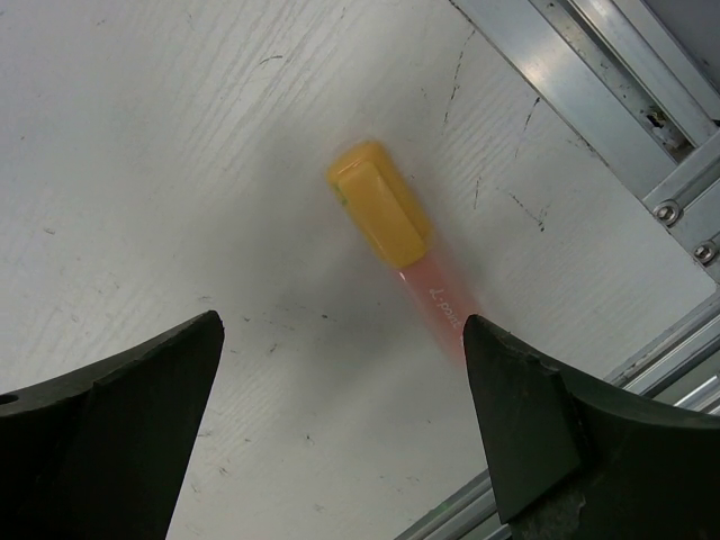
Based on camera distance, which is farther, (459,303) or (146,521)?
(459,303)

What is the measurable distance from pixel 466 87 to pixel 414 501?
8.19 inches

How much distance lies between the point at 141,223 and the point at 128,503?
0.376ft

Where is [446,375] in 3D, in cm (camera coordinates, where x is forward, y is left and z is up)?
(20.6, -4.0, -4.6)

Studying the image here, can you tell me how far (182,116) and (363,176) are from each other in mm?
70

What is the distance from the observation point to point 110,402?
0.085 m

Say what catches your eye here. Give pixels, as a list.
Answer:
- clear pink plastic barrel (441,302)

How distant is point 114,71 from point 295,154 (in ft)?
0.224

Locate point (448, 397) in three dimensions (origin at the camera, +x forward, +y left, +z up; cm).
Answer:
(21.1, -4.2, -5.8)

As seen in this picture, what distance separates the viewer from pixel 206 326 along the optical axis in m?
0.138

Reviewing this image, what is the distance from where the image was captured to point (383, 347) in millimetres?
199

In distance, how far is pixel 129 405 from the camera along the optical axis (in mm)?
92

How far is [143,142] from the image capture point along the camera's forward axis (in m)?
0.162

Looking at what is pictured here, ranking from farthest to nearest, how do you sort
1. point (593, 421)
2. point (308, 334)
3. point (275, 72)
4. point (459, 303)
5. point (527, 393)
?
point (308, 334), point (459, 303), point (275, 72), point (527, 393), point (593, 421)

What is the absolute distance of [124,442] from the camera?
0.090m

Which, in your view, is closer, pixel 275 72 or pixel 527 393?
pixel 527 393

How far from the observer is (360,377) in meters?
0.206

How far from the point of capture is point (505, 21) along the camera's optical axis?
0.509 ft
